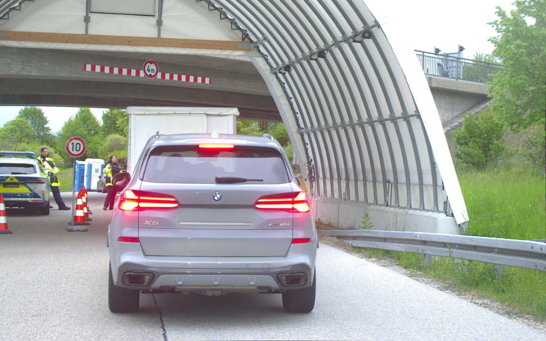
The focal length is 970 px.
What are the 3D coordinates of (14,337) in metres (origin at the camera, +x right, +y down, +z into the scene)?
(-2.15, 1.42, 8.15)

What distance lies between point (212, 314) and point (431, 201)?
10.2 meters

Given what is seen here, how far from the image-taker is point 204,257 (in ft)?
27.9

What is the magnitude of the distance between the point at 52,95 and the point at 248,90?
10.7 m

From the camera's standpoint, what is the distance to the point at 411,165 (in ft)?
63.5

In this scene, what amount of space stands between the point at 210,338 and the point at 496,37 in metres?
21.6

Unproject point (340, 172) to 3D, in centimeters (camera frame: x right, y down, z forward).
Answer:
(176, 15, 2467)

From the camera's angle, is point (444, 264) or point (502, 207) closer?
point (444, 264)

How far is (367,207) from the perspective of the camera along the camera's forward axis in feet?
70.7

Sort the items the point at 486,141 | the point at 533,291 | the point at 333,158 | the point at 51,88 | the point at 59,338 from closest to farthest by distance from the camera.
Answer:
the point at 59,338 → the point at 533,291 → the point at 333,158 → the point at 486,141 → the point at 51,88

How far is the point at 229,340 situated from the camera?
8167 mm

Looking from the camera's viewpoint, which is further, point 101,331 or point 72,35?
point 72,35

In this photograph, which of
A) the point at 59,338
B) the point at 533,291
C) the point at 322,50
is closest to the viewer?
the point at 59,338

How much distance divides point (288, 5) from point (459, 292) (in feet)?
38.9

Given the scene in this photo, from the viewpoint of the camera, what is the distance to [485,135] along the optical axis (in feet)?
120

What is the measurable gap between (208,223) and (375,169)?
1356cm

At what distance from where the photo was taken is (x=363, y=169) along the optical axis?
22.6m

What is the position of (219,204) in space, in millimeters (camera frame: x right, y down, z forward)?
(-458, 329, 8592)

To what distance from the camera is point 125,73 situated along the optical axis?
38.5 metres

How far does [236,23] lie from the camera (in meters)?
26.4

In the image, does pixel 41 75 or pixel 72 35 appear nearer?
pixel 72 35

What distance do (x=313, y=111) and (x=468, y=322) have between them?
16.7 m

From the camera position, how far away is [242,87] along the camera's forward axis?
42001mm
